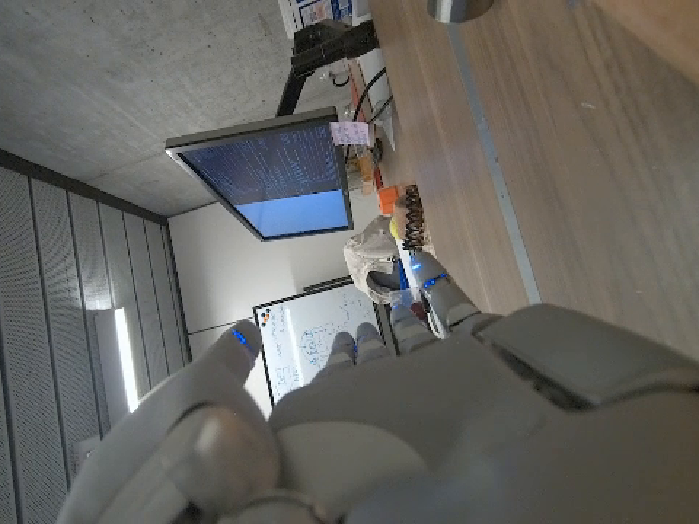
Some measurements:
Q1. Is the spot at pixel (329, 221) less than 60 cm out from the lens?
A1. No.

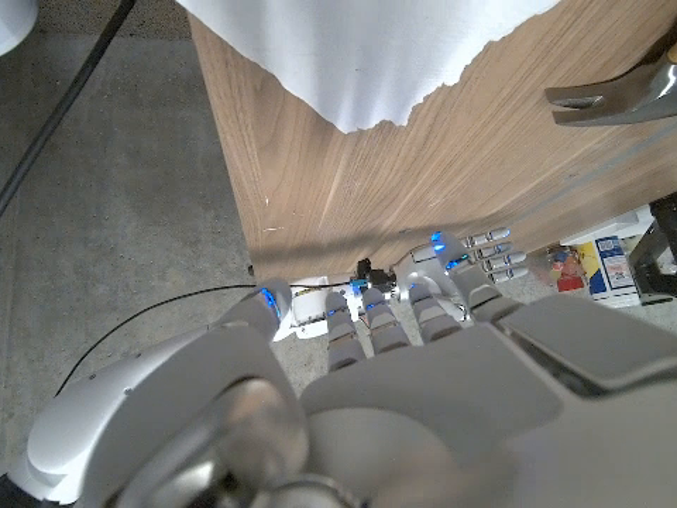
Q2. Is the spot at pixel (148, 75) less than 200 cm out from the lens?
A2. Yes.

